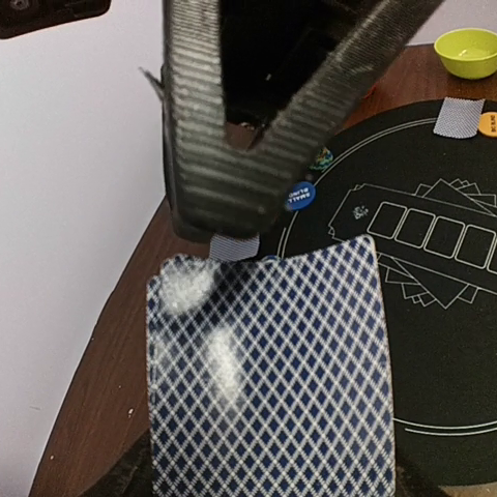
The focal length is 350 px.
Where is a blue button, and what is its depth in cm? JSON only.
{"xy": [305, 196], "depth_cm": 45.5}
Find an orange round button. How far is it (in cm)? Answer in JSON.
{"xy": [494, 123], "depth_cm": 36.0}
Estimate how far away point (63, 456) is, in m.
0.43
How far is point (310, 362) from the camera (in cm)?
7.4
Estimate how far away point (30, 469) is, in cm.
44.8
